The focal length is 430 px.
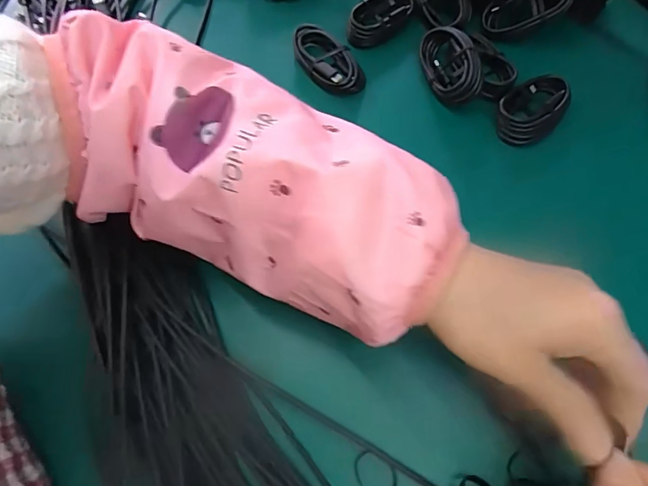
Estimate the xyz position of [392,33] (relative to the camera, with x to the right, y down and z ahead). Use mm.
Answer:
(65, -198, 392)

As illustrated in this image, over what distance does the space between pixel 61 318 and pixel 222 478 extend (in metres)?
0.17

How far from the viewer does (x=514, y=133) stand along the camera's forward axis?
1.137ft

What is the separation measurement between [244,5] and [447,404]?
39.8cm

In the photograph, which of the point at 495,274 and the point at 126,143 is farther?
the point at 126,143

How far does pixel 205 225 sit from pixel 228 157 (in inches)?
2.17

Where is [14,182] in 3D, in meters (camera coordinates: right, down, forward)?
(-0.148, -0.029, 0.209)

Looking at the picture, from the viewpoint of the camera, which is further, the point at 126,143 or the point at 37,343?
the point at 37,343

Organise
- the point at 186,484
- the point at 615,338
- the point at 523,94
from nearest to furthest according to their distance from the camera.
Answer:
the point at 615,338 → the point at 186,484 → the point at 523,94

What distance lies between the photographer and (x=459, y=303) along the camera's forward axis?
195 mm

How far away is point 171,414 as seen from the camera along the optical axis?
0.27 m

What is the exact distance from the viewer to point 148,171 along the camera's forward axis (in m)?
0.22

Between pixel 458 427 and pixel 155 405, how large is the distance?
187 millimetres

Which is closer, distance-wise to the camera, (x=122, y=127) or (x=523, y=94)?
(x=122, y=127)

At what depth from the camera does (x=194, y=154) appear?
0.22 meters

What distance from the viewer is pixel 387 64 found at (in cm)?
38.1

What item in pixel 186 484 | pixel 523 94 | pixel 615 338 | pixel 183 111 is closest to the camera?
pixel 615 338

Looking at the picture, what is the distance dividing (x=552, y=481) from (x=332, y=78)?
331 mm

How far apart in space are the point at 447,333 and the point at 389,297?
0.04 metres

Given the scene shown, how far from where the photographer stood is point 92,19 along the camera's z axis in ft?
0.71

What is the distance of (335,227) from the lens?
19.0cm

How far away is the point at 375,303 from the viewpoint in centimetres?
19.2

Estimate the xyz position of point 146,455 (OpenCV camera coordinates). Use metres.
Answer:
(-0.104, 0.124, 0.265)
